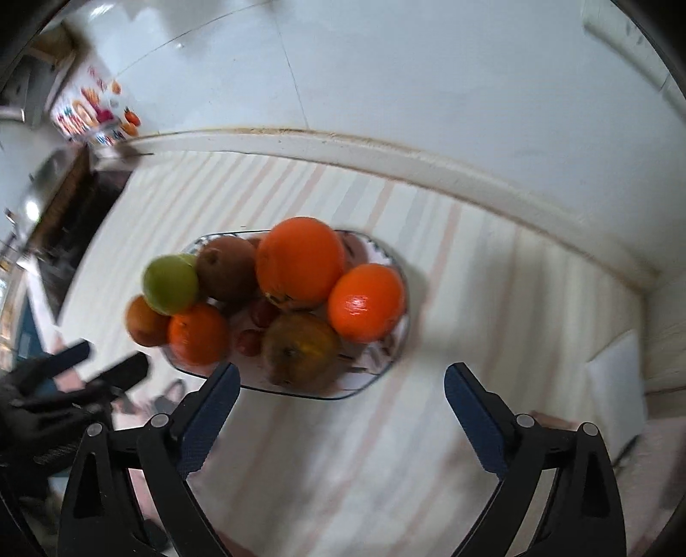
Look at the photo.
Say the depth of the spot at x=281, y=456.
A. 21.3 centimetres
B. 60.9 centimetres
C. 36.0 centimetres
A.

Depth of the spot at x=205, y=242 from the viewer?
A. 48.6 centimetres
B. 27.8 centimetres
B.

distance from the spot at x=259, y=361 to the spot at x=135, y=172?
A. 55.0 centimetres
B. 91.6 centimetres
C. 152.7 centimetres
A.

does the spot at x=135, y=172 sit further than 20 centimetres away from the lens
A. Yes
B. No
A.

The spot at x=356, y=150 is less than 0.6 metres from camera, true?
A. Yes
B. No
A.

